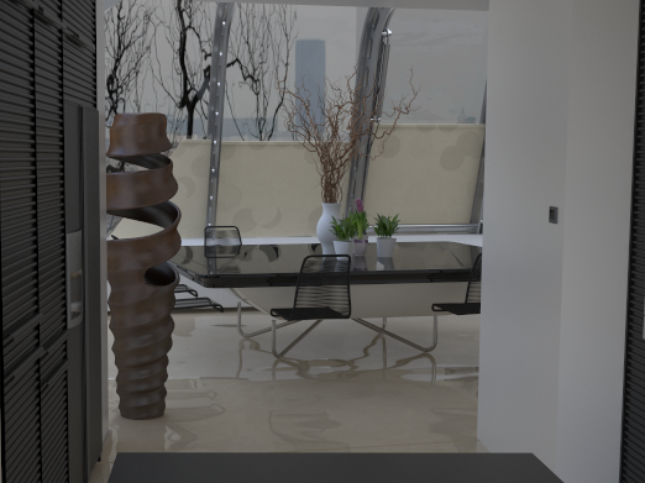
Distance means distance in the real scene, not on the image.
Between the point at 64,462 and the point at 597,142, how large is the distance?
257 cm

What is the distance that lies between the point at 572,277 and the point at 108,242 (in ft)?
9.26

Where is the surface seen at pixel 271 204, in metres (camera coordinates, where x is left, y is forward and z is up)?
(0.54, 11.55, 0.39)

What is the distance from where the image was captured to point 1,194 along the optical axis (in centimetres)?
331

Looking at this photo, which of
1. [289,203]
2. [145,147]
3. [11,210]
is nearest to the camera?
[11,210]

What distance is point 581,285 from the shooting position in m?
4.70

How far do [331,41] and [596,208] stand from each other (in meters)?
6.84

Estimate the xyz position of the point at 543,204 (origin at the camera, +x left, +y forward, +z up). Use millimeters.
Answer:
(-971, 4990, 162)

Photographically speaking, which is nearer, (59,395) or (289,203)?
(59,395)

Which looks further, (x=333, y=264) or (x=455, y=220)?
(x=455, y=220)

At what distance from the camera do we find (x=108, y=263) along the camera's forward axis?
6409mm

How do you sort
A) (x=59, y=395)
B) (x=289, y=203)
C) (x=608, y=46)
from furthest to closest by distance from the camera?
1. (x=289, y=203)
2. (x=608, y=46)
3. (x=59, y=395)

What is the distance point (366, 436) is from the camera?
6.21 metres

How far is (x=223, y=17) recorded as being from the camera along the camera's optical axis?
34.9 feet

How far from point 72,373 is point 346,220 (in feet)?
14.2

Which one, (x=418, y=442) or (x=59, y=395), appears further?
(x=418, y=442)

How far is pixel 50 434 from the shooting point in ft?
13.4

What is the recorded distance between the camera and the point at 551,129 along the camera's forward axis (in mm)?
4871

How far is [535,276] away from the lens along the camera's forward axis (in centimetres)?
510

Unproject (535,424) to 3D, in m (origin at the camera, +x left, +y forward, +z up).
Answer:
(-0.96, 5.07, -0.83)

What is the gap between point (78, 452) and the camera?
15.7 ft

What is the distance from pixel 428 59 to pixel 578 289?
718cm

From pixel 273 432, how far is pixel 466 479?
387cm
